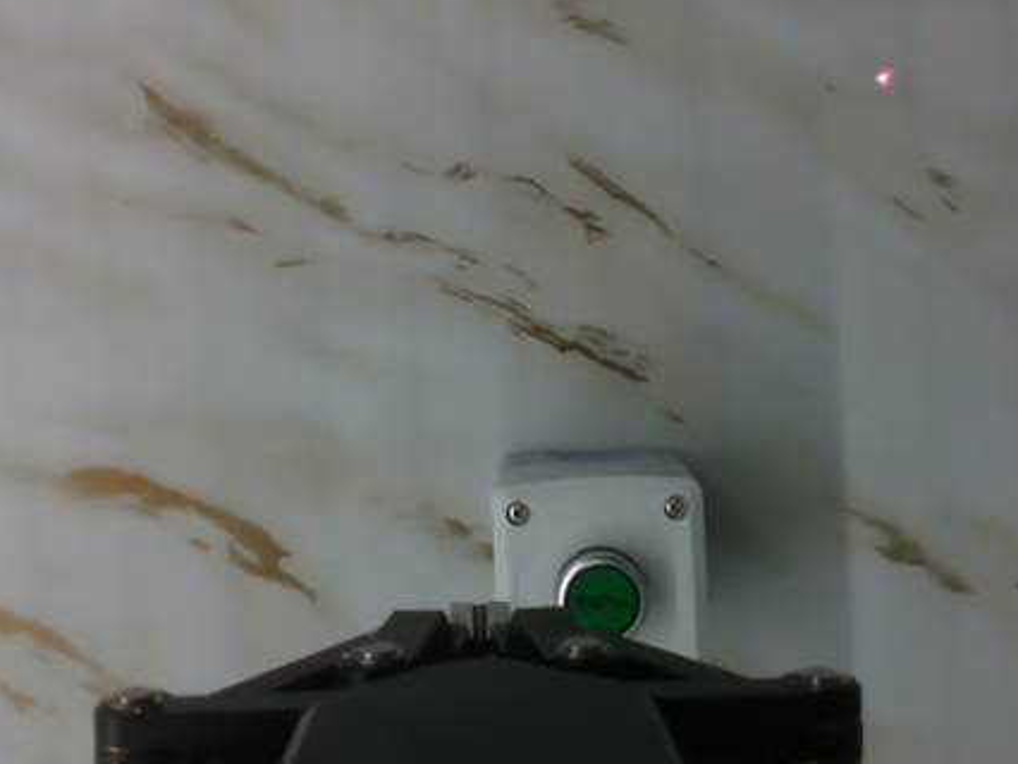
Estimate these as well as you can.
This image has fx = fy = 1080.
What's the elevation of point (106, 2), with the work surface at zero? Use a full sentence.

Measured up from the work surface, point (106, 2) is at 0.0 cm.

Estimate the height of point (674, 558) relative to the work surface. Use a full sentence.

Point (674, 558) is 6.9 cm above the work surface.

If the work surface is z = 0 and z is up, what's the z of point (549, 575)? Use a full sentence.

Measured up from the work surface, point (549, 575) is at 6.8 cm.

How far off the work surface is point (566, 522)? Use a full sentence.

Point (566, 522) is 6.7 cm above the work surface.

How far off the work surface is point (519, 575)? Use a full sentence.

Measured up from the work surface, point (519, 575) is at 6.9 cm.

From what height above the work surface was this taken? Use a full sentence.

The camera is 41.7 cm above the work surface.

